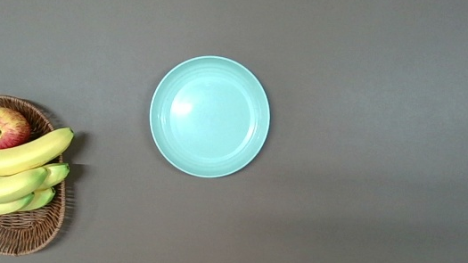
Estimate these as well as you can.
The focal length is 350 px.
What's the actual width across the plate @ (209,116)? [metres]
0.20 metres
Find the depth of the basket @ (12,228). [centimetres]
63 centimetres
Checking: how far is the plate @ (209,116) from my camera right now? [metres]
0.59 metres
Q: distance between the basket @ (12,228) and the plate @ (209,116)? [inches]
16 inches
